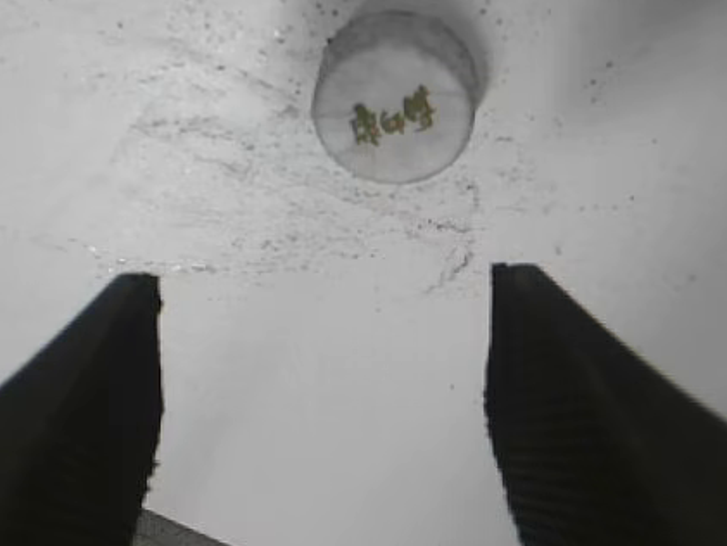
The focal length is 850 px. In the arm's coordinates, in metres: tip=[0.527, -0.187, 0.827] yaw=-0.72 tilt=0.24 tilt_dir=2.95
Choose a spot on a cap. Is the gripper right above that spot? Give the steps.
Cap: at (392, 97)
Where the gripper would land: (367, 183)
Gap right in the picture ≈ 0.004 m
Gap up in the picture ≈ 0.018 m
Picture right, in the arm's axes = (cos(yaw), sin(yaw)) = (cos(-0.72), sin(-0.72)) = (0.752, -0.659)
Picture up, in the arm's axes = (-sin(yaw), cos(yaw)) = (0.659, 0.752)
Move = gap right * picture right + gap up * picture up = 0.004 * (0.752, -0.659) + 0.018 * (0.659, 0.752) = (0.015, 0.011) m
New position = tip + move = (0.527, -0.187) + (0.015, 0.011) = (0.542, -0.176) m
Length of the move = sqrt(0.015^2 + 0.011^2) = 0.019 m
Lined up (within 0.02 m)? 0.019 < 0.02, so yes
